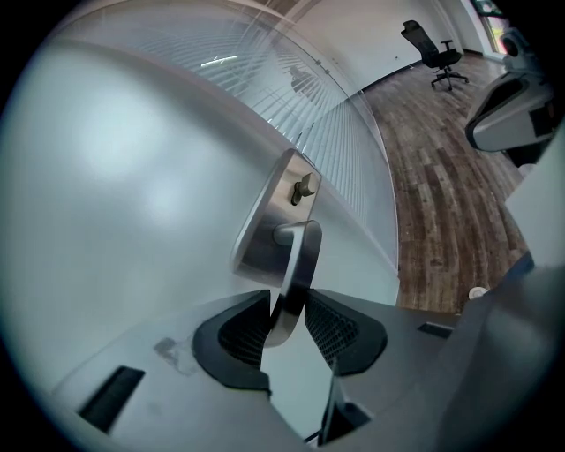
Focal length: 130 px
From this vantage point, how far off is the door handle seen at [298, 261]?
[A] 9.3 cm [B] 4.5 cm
A
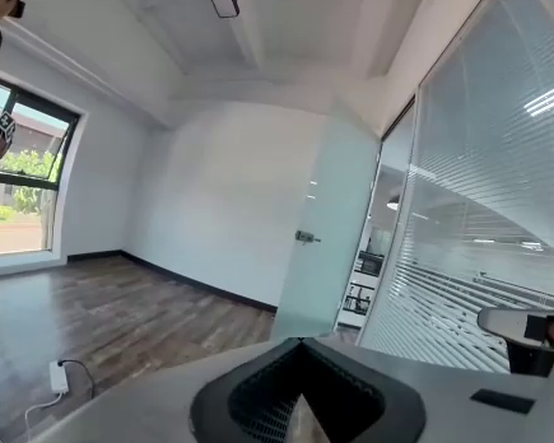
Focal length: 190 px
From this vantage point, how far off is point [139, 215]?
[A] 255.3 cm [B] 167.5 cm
A
